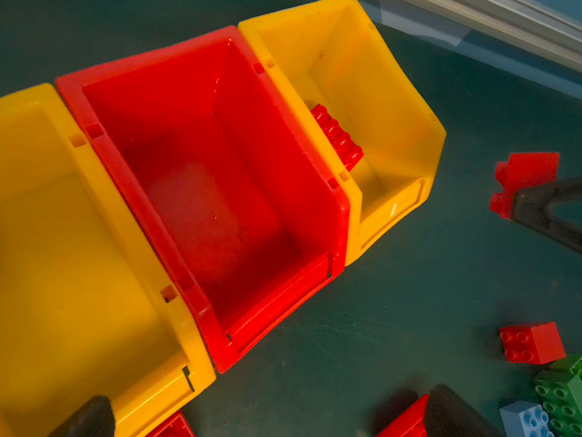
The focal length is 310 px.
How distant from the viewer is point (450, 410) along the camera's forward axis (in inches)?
3.31

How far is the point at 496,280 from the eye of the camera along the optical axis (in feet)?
1.170

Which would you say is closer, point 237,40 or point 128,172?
point 128,172

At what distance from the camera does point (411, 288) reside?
0.309 m

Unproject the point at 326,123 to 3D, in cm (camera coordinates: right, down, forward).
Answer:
(3.1, -8.0, 28.2)

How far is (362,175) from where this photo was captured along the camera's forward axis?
12.13 inches

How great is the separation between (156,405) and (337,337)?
150 mm

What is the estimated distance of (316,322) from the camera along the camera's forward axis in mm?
262

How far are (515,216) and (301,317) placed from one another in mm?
159

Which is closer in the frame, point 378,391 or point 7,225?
point 7,225

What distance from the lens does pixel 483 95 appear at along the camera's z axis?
437mm

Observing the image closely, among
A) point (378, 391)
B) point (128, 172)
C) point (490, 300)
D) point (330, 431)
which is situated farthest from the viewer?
point (490, 300)

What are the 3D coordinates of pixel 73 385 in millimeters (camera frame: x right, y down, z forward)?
(-136, 98, 185)

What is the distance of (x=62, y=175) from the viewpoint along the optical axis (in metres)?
0.208

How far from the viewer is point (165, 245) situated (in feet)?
0.500

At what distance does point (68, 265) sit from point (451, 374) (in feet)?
1.094

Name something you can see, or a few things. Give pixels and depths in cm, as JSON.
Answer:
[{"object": "red bin", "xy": [307, 172], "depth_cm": 20.6}]

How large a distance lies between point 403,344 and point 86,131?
0.290m
